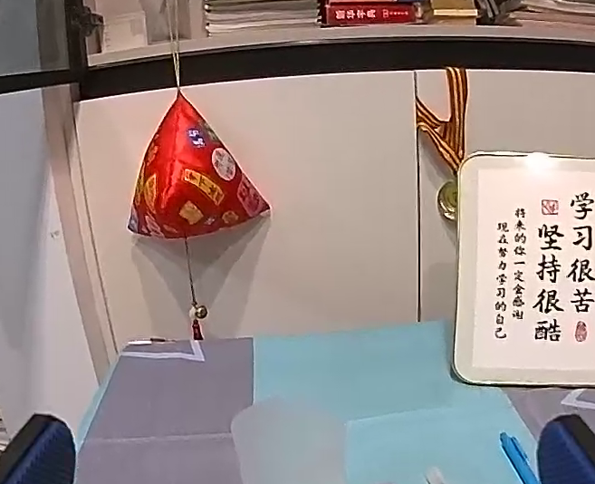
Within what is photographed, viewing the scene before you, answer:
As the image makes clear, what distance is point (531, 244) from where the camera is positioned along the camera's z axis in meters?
0.542

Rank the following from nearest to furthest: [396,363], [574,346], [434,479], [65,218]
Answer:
1. [434,479]
2. [574,346]
3. [396,363]
4. [65,218]

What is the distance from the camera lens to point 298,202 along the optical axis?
2.765ft

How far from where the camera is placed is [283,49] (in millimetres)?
794

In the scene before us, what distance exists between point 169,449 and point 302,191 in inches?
18.24

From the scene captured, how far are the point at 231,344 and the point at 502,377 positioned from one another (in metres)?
0.323

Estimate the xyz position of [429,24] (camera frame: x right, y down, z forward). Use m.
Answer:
(0.204, -0.340, 0.806)

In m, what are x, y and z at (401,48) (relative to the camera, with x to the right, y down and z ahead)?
(0.155, -0.292, 0.791)

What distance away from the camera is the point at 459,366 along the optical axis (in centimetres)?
54.8

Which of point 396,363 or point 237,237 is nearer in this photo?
point 396,363

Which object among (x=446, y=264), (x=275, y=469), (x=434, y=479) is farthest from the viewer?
(x=446, y=264)

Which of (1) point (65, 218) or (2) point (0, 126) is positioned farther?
(1) point (65, 218)

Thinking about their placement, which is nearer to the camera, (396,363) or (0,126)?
(396,363)

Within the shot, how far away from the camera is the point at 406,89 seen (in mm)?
790

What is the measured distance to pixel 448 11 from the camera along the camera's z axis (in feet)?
2.715

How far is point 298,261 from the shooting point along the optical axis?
873 millimetres

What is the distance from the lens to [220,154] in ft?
2.448

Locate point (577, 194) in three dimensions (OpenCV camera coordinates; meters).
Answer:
(0.294, -0.052, 0.532)

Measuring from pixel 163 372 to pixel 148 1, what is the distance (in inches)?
22.33

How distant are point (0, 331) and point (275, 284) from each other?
0.483m

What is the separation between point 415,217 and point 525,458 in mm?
483

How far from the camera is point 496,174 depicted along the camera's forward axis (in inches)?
22.06

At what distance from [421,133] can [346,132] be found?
0.114 metres
